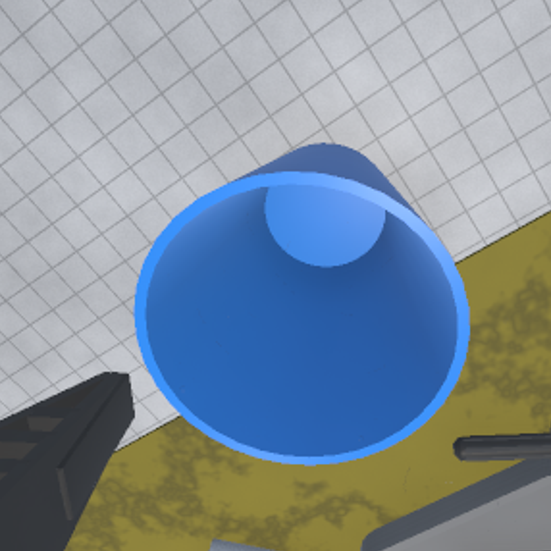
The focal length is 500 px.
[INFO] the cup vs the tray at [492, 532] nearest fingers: The cup
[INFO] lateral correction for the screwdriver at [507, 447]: Right
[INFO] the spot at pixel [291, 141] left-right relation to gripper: Left
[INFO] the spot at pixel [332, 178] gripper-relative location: Left: 0.3 cm, up: 3.2 cm and forward: 3.8 cm
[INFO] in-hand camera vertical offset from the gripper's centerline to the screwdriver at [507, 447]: Down: 13.3 cm
